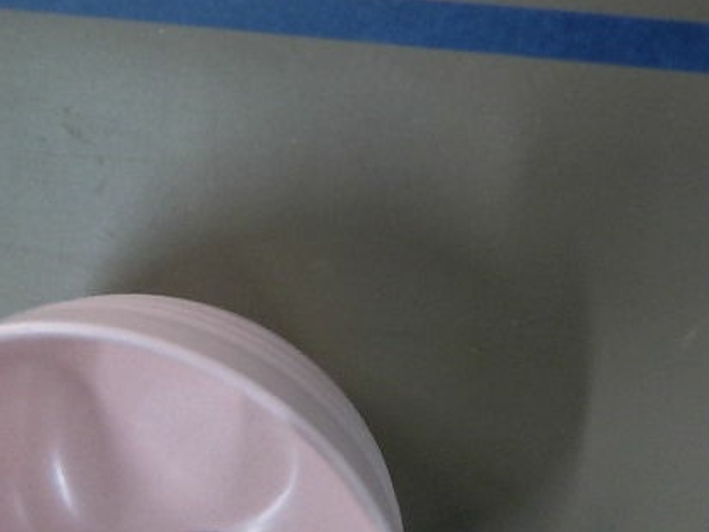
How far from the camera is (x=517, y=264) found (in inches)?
7.01

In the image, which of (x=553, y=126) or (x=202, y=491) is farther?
(x=202, y=491)

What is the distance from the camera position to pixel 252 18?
17.0 centimetres

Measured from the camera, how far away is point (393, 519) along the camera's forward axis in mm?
149

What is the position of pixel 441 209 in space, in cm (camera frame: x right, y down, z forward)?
(1.9, -1.3, 17.7)

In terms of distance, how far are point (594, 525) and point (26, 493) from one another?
0.14m

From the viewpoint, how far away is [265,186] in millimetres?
182

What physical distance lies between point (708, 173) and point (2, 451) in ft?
0.57

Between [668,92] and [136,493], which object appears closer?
[668,92]

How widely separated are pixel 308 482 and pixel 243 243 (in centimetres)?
6.3

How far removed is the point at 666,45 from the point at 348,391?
0.11 m

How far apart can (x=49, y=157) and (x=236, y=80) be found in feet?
0.16

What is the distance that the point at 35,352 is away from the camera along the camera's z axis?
0.636ft

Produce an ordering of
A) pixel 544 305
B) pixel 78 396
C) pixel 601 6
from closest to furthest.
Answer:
1. pixel 601 6
2. pixel 544 305
3. pixel 78 396

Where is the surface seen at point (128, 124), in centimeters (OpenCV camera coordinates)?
(-5.1, -3.2, 18.3)

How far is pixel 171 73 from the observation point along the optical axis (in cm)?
17.8

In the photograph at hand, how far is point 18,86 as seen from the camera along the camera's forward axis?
185 millimetres

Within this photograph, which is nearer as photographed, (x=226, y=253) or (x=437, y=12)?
(x=437, y=12)

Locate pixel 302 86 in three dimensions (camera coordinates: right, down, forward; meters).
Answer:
(-0.011, -0.039, 0.173)

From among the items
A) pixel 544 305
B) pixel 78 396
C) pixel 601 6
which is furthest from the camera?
pixel 78 396

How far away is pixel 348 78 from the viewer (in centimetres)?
17.1

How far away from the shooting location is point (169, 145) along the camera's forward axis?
183 millimetres

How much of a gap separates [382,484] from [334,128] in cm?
7.6
